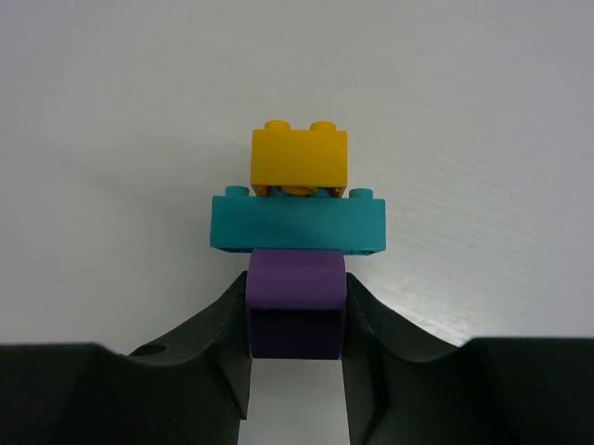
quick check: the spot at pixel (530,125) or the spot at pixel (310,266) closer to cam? spot at pixel (310,266)
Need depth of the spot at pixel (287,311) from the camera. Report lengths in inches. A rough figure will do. 5
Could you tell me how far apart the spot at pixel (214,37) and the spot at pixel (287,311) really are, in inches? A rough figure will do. 7
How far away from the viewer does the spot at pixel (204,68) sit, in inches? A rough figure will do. 8
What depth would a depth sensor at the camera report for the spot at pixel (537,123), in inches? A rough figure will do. 8
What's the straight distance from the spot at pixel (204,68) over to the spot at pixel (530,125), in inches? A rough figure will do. 7
